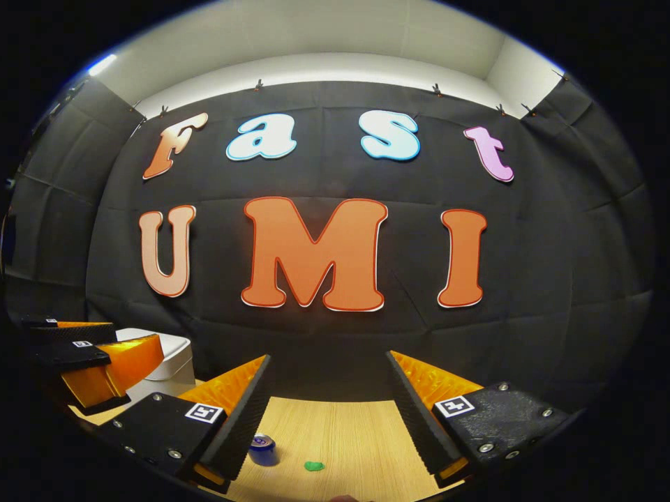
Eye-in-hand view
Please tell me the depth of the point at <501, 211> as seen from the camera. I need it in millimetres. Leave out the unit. 764
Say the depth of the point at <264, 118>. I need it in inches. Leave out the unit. 30.0
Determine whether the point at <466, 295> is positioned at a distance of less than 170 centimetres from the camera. yes
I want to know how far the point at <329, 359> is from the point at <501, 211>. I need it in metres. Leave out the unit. 0.952
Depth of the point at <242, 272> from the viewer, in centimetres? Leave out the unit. 62.7
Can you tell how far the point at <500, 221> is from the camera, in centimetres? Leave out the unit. 75.5
